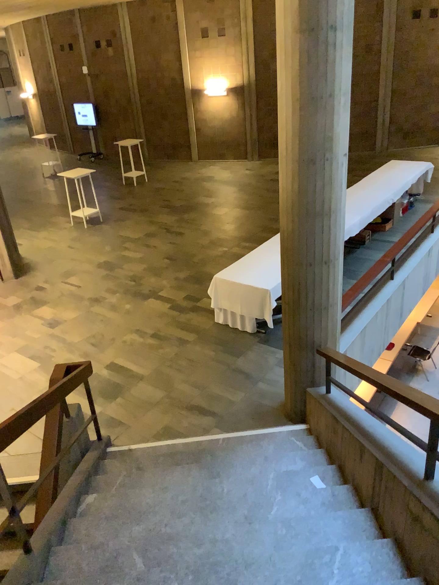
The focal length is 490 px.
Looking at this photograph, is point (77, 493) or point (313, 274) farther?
point (313, 274)

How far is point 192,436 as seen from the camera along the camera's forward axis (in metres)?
4.70

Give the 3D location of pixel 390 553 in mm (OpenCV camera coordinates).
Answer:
(906, 1403, 2561)

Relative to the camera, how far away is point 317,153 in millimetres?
3629

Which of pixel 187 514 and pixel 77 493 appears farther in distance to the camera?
pixel 77 493

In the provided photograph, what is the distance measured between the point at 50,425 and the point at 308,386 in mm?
2276

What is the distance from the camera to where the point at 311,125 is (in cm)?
355

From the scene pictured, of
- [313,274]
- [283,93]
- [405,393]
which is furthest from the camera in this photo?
[313,274]

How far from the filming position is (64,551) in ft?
9.49

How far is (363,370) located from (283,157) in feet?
5.48

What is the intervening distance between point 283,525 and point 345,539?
359mm

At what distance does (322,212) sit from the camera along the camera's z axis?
150 inches

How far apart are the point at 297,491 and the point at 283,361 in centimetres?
147

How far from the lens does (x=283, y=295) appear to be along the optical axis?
14.1 feet

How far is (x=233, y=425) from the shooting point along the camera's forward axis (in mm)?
4867

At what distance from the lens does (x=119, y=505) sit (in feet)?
11.2

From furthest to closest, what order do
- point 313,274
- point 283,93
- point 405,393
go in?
point 313,274, point 283,93, point 405,393

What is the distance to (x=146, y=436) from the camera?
4.74 meters

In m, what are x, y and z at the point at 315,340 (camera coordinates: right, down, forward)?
(0.87, 0.49, 4.37)

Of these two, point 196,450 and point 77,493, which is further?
point 196,450

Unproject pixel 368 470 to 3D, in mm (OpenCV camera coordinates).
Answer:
(892, 1102, 2908)

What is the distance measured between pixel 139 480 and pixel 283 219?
7.68 feet

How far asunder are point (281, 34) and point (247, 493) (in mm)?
3116
